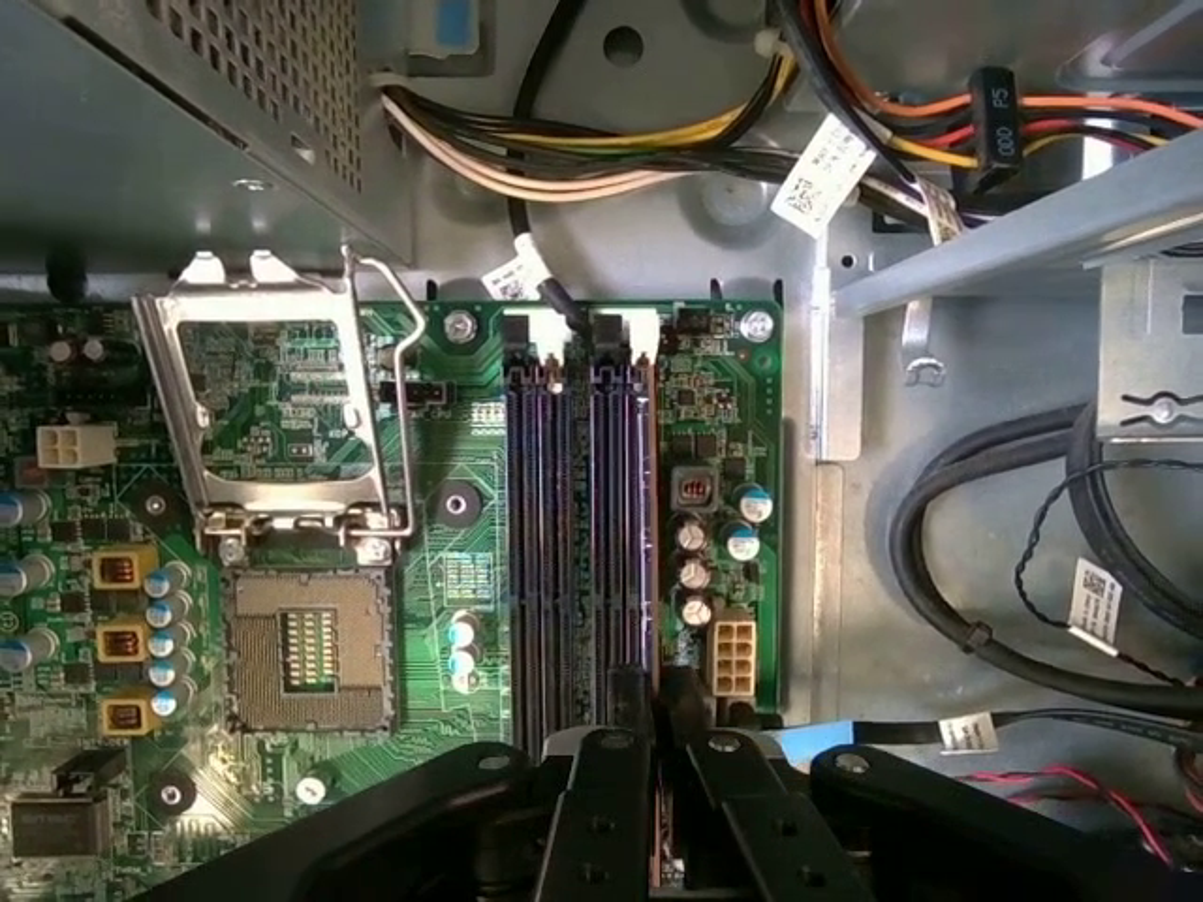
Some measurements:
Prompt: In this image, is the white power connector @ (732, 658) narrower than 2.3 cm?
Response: yep

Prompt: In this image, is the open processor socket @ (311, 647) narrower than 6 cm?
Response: yep

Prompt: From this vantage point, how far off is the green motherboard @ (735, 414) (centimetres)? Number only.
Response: 18.4

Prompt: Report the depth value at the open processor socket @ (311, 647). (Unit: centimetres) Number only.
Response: 18.6

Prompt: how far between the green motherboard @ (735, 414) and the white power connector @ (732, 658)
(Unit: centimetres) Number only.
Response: 5.9

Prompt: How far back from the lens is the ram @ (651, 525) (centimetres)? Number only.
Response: 17.4

